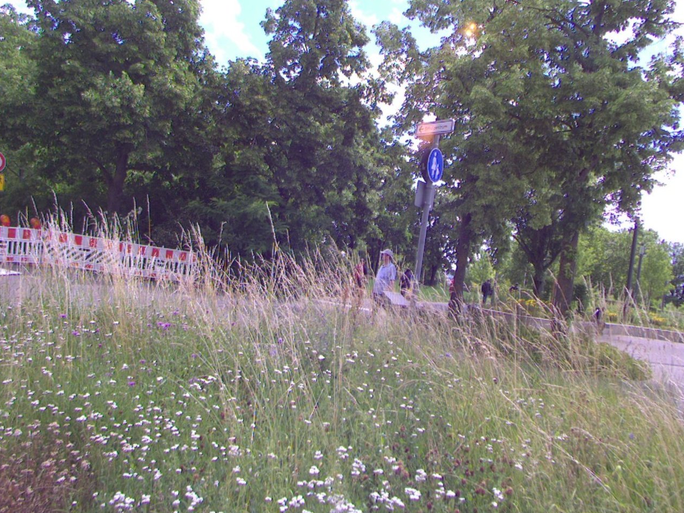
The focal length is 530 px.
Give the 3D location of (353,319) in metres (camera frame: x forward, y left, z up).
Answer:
(5.33, -0.11, -0.60)

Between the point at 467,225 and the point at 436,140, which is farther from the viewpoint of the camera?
the point at 467,225

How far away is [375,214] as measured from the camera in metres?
19.9

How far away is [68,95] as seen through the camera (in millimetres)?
15645

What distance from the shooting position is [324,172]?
1828 centimetres

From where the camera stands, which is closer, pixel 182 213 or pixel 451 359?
pixel 451 359

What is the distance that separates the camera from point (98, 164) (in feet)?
60.5

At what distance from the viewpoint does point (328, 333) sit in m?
5.37

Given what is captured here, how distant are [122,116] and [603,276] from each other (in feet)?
241

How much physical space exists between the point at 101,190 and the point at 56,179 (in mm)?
1860

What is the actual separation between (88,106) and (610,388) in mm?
16141

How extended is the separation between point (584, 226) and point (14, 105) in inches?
629

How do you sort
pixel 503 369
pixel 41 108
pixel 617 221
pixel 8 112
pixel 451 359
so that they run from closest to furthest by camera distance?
pixel 451 359 < pixel 503 369 < pixel 8 112 < pixel 41 108 < pixel 617 221

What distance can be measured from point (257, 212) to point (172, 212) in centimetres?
503

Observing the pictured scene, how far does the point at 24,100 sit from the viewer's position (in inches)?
632

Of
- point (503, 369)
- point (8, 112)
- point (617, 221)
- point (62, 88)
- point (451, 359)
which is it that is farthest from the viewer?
point (617, 221)

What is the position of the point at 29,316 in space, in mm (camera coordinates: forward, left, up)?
(7969, 4633, -861)

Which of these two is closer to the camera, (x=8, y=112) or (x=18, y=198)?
(x=8, y=112)

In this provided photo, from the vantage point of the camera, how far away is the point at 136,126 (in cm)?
1554

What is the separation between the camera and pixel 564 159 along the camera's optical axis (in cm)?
1121

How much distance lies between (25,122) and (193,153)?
4804 millimetres

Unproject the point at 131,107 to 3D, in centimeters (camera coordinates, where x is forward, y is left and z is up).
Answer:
(1513, 596, 405)

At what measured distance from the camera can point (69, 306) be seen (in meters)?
4.98
